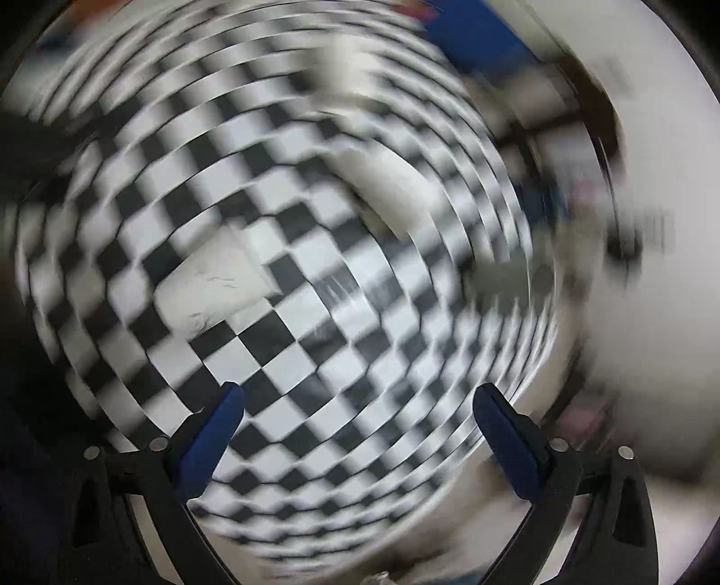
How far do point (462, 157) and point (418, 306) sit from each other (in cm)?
21.4

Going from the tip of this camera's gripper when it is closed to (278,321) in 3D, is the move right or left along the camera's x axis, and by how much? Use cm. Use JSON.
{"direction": "left", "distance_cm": 7.0}

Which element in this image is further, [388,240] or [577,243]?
[577,243]

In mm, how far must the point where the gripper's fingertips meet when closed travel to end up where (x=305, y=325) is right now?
126

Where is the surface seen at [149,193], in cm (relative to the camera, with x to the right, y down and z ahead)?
(-17.8, -9.5, 17.2)

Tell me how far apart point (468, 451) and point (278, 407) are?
0.32 meters

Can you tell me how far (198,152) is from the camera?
0.19 m

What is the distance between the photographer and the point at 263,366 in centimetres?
23.1

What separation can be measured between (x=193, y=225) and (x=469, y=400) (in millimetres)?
391

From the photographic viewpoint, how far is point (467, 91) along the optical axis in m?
0.32

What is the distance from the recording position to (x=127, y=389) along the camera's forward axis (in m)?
0.17

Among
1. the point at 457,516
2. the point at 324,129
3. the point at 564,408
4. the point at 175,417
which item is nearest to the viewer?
the point at 175,417

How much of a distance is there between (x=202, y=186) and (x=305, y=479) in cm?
30.6

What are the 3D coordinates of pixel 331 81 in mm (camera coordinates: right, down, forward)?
(-28, -245, 229)

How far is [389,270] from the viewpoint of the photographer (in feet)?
0.91

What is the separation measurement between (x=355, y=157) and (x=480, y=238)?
0.643ft

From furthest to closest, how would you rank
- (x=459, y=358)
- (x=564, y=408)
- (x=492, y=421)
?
(x=564, y=408), (x=459, y=358), (x=492, y=421)

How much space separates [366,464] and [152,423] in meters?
0.24

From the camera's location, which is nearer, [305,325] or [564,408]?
[305,325]

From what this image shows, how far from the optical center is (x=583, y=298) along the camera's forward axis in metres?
1.92

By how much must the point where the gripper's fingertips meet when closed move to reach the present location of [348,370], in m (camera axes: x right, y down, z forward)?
(-0.010, 0.027, 0.138)

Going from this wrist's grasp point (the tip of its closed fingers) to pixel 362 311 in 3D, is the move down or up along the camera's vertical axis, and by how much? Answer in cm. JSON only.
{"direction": "up", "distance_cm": 3.1}

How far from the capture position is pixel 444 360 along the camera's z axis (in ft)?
1.06

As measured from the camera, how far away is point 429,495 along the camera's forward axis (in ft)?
1.13

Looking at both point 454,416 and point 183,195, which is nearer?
point 183,195

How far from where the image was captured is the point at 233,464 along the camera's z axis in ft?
0.72

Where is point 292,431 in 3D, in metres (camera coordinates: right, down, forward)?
(-0.064, 0.123, 0.246)
